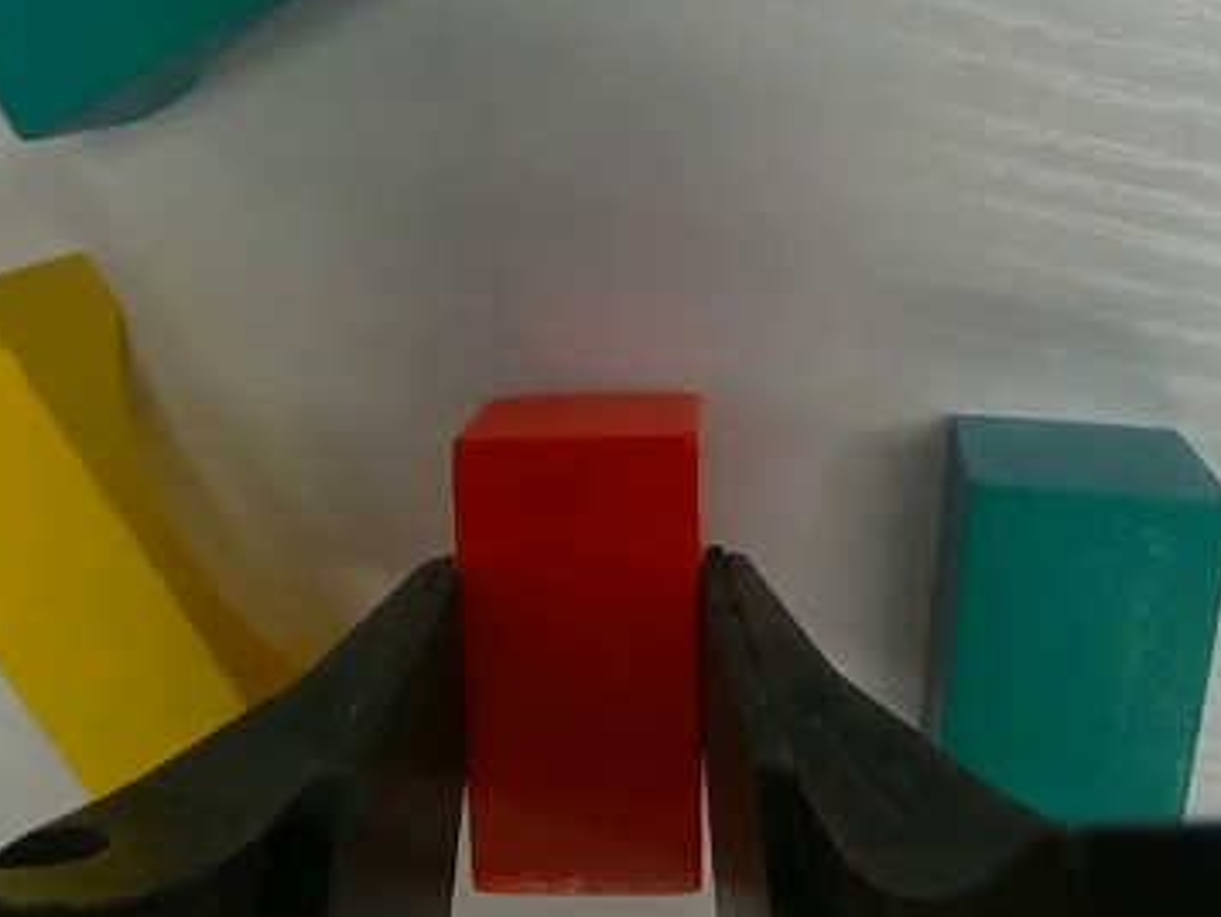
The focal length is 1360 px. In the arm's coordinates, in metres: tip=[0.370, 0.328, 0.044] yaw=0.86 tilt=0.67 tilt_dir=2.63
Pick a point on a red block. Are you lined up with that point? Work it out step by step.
Red block: pixel (579, 627)
Going straight down, the gripper lands at: (588, 588)
Error right in the picture ≈ 0.001 m
Error up in the picture ≈ -0.001 m
Picture right, in the arm's axes = (cos(yaw), sin(yaw)) = (cos(0.86), sin(0.86)) = (0.652, 0.758)
Picture up, in the arm's axes = (-sin(yaw), cos(yaw)) = (-0.758, 0.652)
Move = error right × picture right + error up × picture up = 0.001 × (0.652, 0.758) + (-0.001) × (-0.758, 0.652) = (0.001, 0.000) m
Target = tip + move = (0.370, 0.328) + (0.001, 0.000) = (0.371, 0.328) m
Distance to move = √(0.001² + 0.000²) = 0.001 m
Lined up (within 0.02 m)? 0.001 < 0.02, so yes
